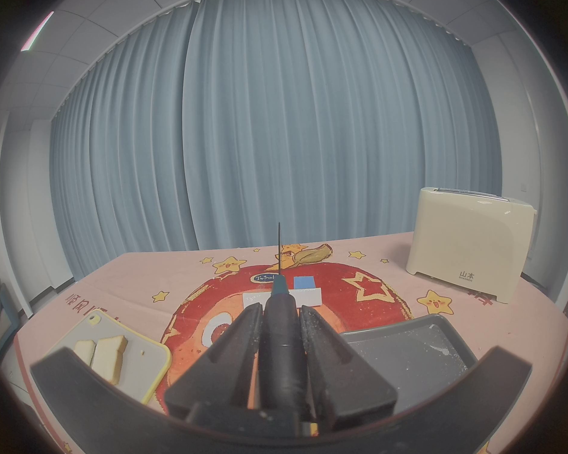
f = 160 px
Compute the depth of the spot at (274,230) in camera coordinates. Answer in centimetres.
97.6 cm
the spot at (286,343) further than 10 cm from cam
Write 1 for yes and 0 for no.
0
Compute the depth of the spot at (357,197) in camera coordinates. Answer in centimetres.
90.8 cm
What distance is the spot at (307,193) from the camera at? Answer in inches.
35.7 in
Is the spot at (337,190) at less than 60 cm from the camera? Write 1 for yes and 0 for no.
0
